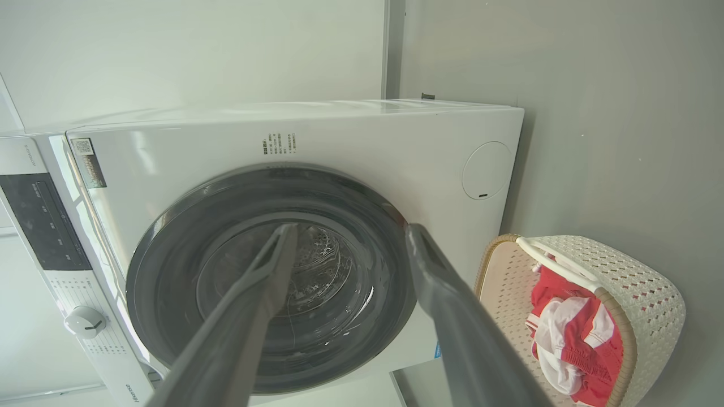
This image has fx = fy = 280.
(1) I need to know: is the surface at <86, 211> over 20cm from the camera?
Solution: Yep
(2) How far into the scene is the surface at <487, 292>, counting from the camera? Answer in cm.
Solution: 47.2
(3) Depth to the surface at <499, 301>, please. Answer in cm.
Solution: 48.8
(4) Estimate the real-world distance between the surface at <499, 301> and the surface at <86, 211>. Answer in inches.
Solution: 25.1
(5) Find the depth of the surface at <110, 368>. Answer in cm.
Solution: 49.9
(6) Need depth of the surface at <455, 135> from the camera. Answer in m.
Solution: 0.446
